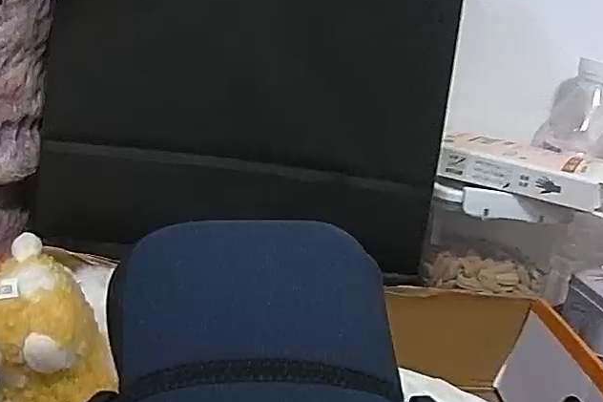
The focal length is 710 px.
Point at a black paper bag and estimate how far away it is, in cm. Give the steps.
Location: (257, 20)
Endpoints: (51, 34), (449, 83)
Size in the image = sqrt((449 - 51)^2 + (83 - 34)^2) = 401 px
Actual size: about 24.7 cm
Depth = focal length * actual size / size in the image = 710 * 24.7 / 401 = 43.7 cm
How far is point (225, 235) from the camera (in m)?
0.168
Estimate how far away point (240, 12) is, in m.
0.416
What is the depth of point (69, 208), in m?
0.444
